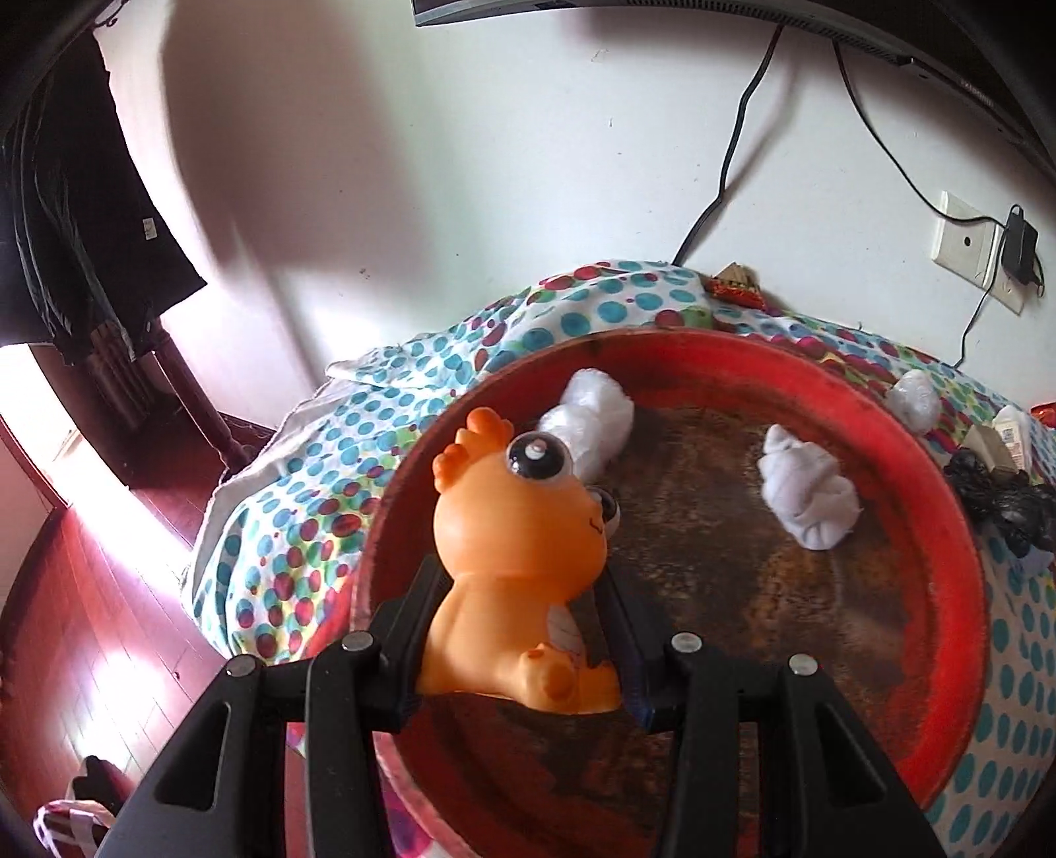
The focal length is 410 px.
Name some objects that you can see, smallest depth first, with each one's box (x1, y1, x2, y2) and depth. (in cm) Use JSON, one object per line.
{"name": "white cloth bundle", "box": [758, 424, 861, 550], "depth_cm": 16.5}
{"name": "white plastic bag", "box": [538, 368, 634, 483], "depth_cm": 20.0}
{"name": "polka dot tablecloth", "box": [183, 261, 1056, 858], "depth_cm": 33.2}
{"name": "red snack wrapper", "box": [705, 278, 767, 311], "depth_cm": 34.1}

